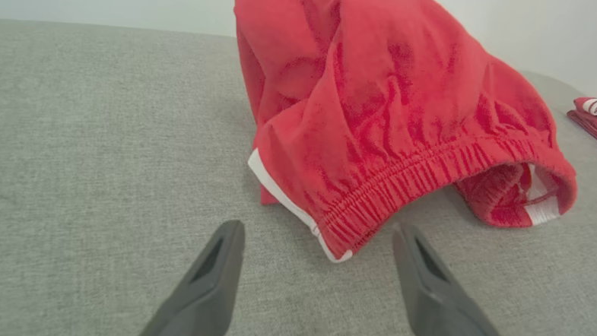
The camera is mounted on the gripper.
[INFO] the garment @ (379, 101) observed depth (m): 0.159
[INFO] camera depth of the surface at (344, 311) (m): 0.154
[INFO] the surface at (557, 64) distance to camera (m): 0.823
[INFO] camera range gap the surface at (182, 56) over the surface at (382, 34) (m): 0.151
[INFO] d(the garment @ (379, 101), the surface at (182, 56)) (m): 0.209
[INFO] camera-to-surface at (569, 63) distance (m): 0.835
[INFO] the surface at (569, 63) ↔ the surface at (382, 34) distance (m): 0.902
